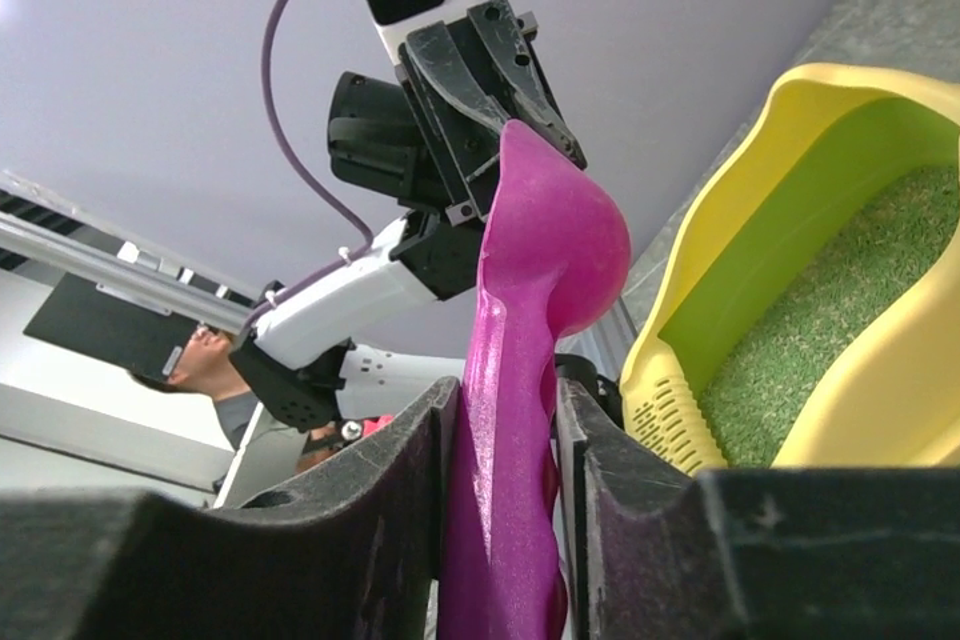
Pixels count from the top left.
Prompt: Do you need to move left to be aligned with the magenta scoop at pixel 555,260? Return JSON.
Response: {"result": false}

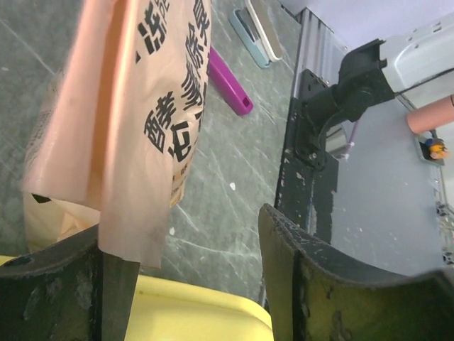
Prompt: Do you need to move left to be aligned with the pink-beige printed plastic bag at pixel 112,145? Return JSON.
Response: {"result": true}

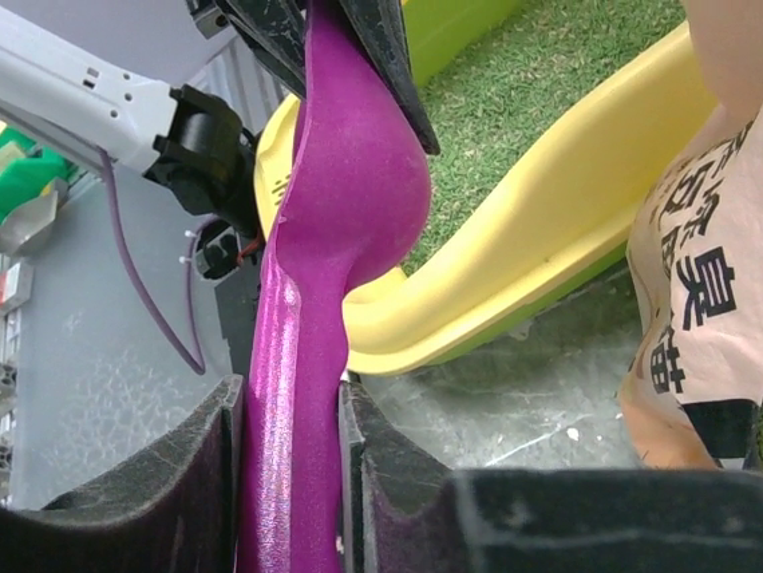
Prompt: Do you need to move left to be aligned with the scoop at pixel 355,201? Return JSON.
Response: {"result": false}

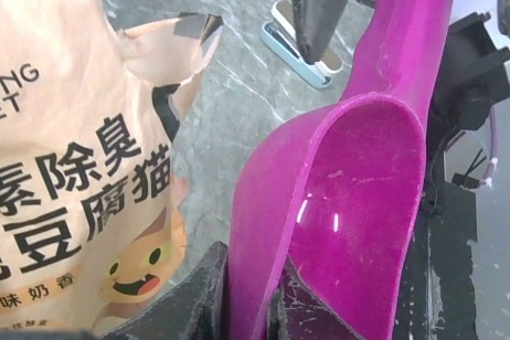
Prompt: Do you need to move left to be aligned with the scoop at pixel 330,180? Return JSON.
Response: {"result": false}

